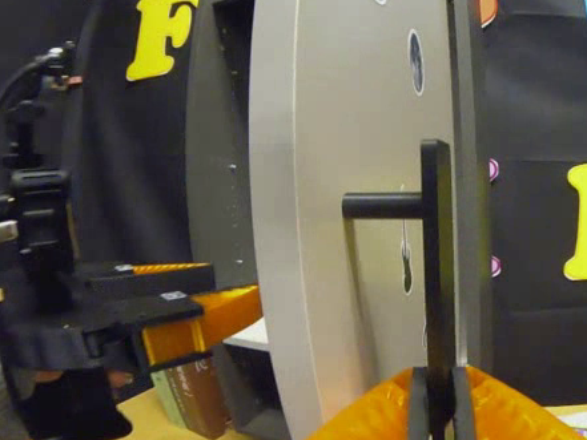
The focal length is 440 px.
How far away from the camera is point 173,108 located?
3.430 feet

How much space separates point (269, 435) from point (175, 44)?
1.028 metres

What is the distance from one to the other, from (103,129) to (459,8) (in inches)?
42.25

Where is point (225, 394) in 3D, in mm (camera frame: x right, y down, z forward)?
(-126, 311, 631)

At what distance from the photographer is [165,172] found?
42.39 inches

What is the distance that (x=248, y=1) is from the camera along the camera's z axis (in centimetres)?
52.5

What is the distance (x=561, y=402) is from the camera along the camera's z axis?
0.822 m

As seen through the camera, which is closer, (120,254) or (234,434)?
(234,434)

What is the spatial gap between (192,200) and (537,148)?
2.231 feet

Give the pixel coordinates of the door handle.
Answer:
(434,271)

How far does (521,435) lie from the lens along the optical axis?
0.080 metres

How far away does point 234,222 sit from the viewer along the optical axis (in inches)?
24.88

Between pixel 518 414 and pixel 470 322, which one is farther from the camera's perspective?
pixel 470 322

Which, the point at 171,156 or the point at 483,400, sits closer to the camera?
the point at 483,400

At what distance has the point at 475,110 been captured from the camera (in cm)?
38.5

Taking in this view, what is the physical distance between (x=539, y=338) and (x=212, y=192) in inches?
30.66

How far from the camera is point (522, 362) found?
84.5 cm

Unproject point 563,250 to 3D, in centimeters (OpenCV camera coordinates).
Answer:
(56.4, 8.8, 77.6)
